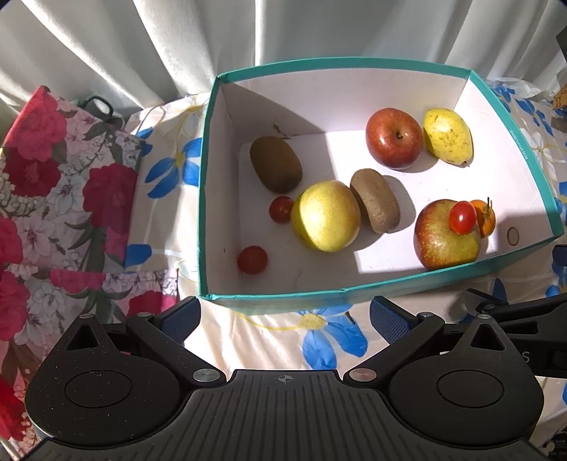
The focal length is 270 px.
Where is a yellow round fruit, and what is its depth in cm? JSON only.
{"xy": [325, 215], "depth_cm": 21.0}
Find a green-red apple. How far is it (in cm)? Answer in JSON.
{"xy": [445, 245], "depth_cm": 18.8}
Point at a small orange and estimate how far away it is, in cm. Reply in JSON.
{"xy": [486, 218], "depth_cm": 21.0}
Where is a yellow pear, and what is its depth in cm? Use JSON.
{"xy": [448, 135], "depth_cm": 23.7}
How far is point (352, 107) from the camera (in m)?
0.267
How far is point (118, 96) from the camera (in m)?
0.329
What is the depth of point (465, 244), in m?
0.183
